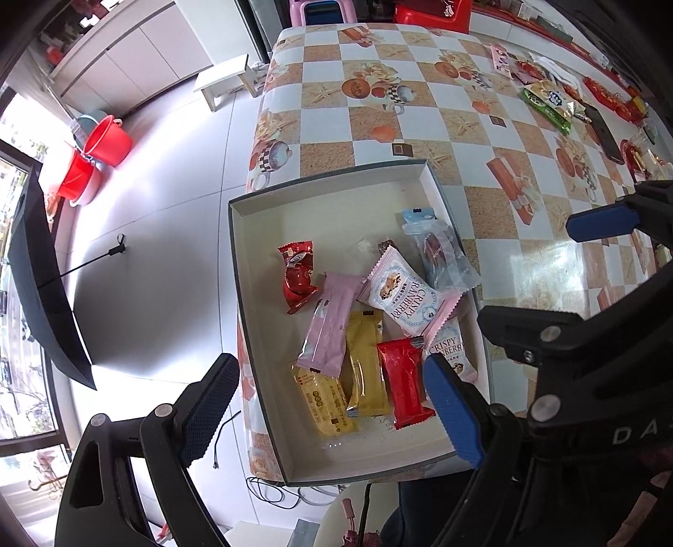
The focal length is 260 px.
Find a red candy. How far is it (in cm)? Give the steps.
Location: (299, 274)
Edge pixels: (294, 242), (302, 306)
Size in the image = sqrt((302 - 294)^2 + (306 - 242)^2) = 64 px
Physical size: about 5.6 cm
Depth = focal length * physical size / size in the image = 260 * 5.6 / 64 = 22.8 cm
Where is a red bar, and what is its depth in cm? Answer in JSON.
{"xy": [404, 379], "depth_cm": 20.1}
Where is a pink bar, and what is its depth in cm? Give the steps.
Location: (330, 324)
Edge pixels: (317, 370), (347, 274)
Size in the image = sqrt((347 - 317)^2 + (370 - 274)^2) = 101 px
Physical size: about 8.8 cm
Depth = focal length * physical size / size in the image = 260 * 8.8 / 101 = 22.7 cm
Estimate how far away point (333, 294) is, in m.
0.22
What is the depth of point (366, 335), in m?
0.22
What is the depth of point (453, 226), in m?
0.21
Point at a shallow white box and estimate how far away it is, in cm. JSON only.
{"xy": [337, 179], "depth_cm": 23.5}
